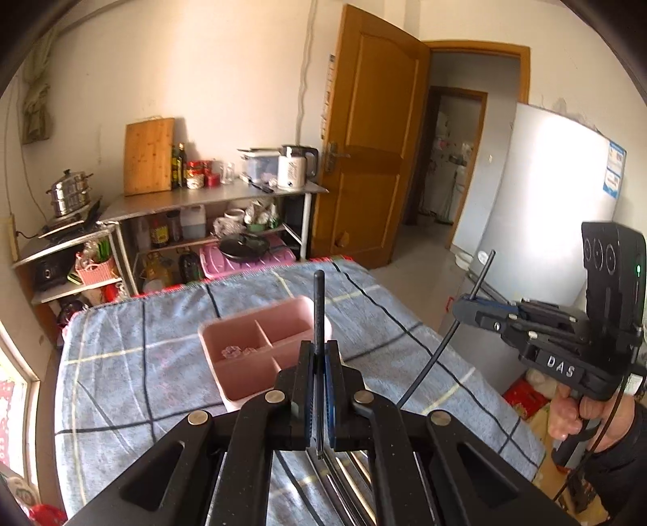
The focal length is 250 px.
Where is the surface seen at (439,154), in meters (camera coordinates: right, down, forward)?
(1.694, -1.843, 2.916)

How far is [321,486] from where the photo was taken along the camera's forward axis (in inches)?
9.39

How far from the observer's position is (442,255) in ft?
8.531

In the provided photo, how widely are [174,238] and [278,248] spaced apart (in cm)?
66.5

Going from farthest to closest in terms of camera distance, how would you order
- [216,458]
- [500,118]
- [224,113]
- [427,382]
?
[500,118] > [224,113] > [427,382] > [216,458]

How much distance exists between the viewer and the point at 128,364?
328mm

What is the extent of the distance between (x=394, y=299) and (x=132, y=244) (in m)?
1.362

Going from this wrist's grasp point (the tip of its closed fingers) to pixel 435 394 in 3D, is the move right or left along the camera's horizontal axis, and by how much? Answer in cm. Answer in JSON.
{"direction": "right", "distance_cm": 19.9}

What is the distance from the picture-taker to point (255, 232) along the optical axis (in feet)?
5.028

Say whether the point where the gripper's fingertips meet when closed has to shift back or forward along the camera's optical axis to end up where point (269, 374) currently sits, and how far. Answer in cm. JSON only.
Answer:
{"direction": "forward", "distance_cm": 16.3}

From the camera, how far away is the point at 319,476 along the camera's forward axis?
250mm

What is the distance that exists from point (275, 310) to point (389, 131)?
62.25 inches

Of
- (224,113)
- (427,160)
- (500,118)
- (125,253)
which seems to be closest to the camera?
(125,253)

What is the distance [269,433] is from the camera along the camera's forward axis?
0.066 meters

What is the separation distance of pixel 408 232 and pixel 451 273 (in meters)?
0.900

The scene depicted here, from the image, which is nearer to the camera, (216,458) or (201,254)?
(216,458)

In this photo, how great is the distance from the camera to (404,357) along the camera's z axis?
0.435 meters

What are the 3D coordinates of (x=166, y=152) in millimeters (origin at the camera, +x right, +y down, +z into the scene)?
(-872, -740, 1067)

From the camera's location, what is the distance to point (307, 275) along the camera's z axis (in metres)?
0.620

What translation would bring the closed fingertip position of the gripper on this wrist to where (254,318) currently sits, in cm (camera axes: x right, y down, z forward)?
(-8.3, 0.9, 17.4)

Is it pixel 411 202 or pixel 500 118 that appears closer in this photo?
pixel 500 118

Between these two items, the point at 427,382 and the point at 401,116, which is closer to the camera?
the point at 427,382

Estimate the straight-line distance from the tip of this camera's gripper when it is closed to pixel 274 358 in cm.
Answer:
17.7

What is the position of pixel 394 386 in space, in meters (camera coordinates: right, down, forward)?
(0.123, 0.171, 0.377)

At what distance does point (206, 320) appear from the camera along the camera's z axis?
0.451 metres

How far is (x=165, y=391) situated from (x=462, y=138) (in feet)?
13.039

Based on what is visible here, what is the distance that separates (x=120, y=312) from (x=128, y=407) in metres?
0.241
